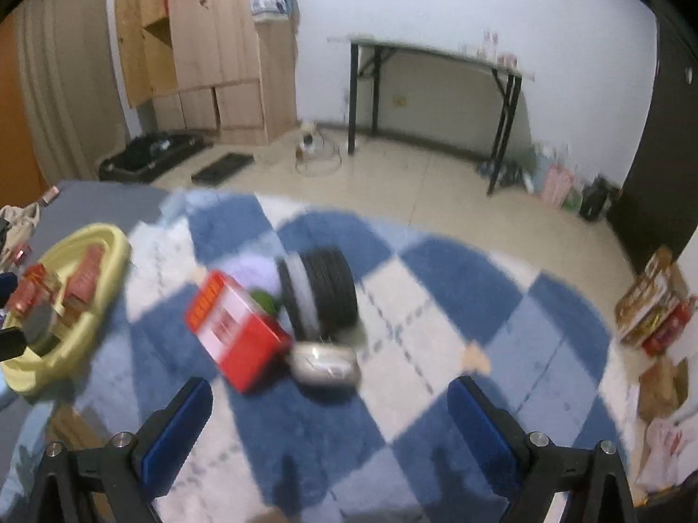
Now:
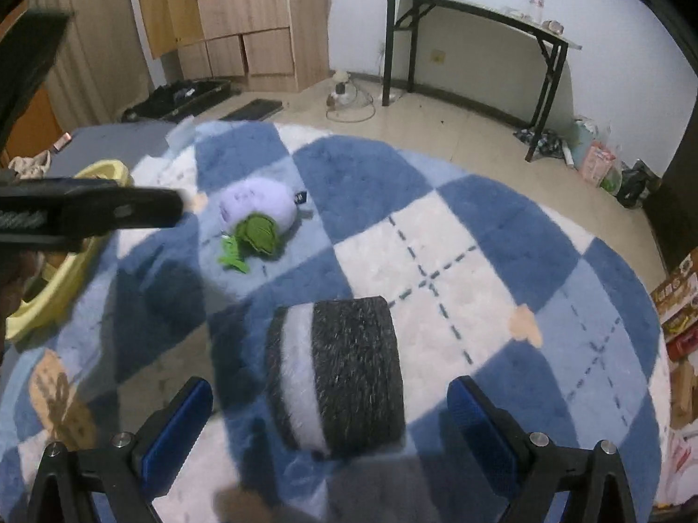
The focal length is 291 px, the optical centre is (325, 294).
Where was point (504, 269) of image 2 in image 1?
[456, 316]
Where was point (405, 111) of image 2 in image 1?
[370, 159]
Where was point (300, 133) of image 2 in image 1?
[280, 207]
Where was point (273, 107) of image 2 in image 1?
[245, 161]
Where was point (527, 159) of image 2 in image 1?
[488, 194]
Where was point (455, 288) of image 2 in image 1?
[416, 336]
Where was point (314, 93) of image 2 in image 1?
[283, 144]
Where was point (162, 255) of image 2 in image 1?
[172, 321]
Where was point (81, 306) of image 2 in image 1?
[97, 364]
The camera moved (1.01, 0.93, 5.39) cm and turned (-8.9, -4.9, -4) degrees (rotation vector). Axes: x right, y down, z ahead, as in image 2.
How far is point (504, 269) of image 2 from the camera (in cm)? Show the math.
Match in image 1: (456, 316)
Lens distortion: too large to triangulate
Estimated depth ≈ 17.6 cm
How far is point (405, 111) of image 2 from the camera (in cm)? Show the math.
Match in image 1: (370, 159)
Lens distortion: too large to triangulate
Estimated depth ≈ 121.0 cm
